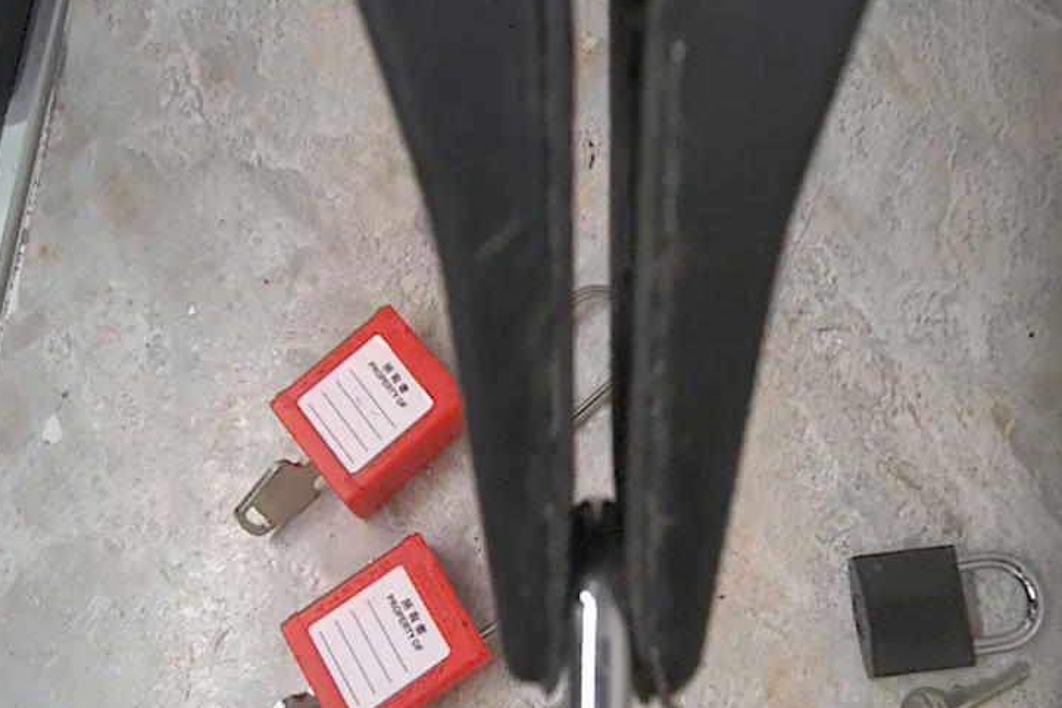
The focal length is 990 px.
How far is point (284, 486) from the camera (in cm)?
29.0
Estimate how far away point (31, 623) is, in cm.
30.0
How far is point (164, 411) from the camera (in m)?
0.313
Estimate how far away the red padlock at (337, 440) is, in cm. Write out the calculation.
True size ≈ 4.2 cm
Opposite edges: (291, 384), (387, 500)
Apparent size = √((387 − 291)² + (500 − 384)²) = 151 px
Distance from the camera = focal length × true size / apparent size = 990 × 4.2 / 151 = 27.5 cm
